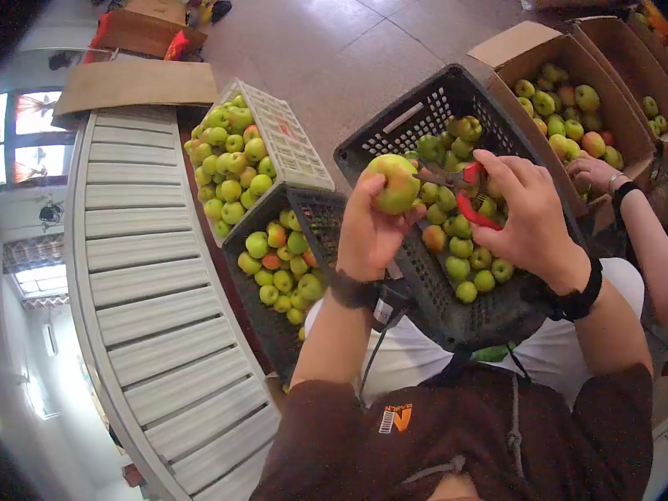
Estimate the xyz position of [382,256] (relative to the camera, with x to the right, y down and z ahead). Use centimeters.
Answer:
(5.5, 0.6, 28.7)

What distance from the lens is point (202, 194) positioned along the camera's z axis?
79.4 centimetres

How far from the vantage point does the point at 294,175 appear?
0.702 metres

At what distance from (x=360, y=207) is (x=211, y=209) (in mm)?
668

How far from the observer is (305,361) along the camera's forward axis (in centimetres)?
33.4

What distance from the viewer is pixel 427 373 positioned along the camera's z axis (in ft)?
1.300

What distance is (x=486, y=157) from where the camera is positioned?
0.204 m

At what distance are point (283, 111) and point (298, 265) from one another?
0.636 m

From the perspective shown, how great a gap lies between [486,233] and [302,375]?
0.301 metres

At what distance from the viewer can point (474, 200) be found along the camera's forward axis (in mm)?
219

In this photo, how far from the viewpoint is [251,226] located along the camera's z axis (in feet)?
2.481

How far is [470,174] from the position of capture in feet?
0.709

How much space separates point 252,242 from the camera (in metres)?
0.743

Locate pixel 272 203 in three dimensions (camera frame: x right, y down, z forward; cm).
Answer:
(-17.0, -13.1, 69.3)

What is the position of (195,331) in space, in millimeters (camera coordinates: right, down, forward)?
(-518, 295, 821)
